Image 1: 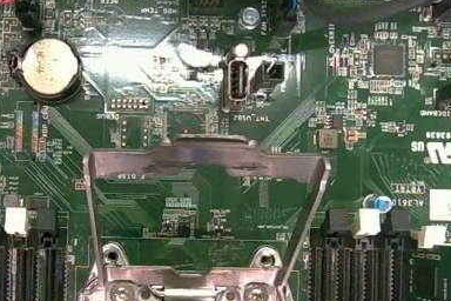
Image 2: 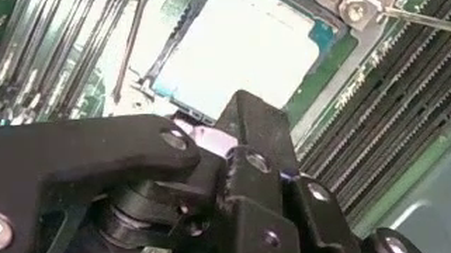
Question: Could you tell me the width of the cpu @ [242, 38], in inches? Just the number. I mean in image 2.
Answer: 1.7

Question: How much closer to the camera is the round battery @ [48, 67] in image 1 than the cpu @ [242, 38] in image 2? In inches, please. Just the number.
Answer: 1.1

